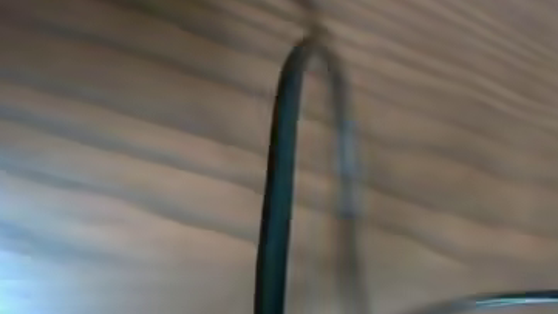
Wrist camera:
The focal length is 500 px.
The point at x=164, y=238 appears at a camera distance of 16 cm.
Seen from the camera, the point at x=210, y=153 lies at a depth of 16 cm.
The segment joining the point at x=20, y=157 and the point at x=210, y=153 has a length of 6 cm.
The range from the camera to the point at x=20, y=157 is 13 cm.
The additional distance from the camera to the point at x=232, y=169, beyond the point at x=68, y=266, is 2 cm.
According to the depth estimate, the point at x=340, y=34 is 18 cm from the camera.
